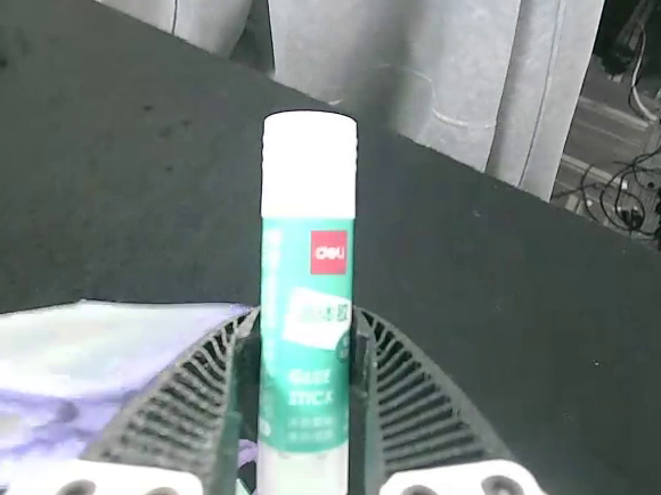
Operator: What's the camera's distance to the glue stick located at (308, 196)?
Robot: around 0.121m
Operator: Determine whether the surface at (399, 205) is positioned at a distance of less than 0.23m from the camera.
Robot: no
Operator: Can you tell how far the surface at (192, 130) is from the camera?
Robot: around 0.445m
